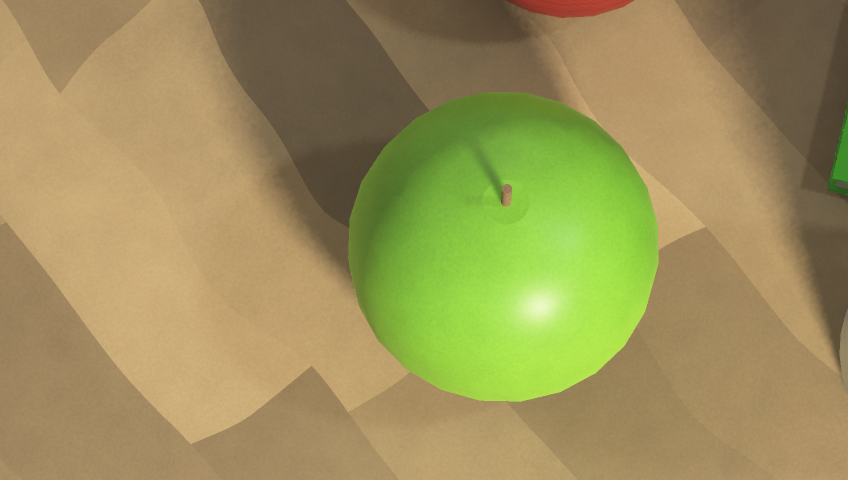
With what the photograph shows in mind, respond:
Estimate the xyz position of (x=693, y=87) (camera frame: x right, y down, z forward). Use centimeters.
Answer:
(7.7, -4.4, 67.0)

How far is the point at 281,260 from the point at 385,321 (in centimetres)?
6.7

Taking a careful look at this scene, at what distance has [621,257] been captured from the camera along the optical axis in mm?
589

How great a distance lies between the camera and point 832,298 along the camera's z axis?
2.135ft

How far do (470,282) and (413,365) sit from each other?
0.036 m

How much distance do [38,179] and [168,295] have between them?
5.1cm

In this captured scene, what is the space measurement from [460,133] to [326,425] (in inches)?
3.90

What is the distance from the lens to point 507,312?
0.580 m

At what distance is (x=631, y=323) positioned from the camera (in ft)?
1.977

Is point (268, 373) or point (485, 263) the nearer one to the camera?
point (485, 263)

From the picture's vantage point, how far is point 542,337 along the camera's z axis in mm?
584

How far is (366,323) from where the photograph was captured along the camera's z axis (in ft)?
2.133

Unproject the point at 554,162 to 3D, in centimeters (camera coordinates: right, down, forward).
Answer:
(3.3, -1.9, 58.6)

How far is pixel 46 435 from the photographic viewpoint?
2.105ft

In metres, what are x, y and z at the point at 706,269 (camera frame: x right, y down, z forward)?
(0.079, 0.008, 0.654)

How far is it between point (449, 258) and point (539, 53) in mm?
113

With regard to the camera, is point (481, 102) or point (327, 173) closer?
point (481, 102)

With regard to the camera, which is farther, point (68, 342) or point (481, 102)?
point (68, 342)

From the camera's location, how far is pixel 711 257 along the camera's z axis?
65.5 centimetres

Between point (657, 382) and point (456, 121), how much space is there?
0.101m

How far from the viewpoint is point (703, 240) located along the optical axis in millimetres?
656
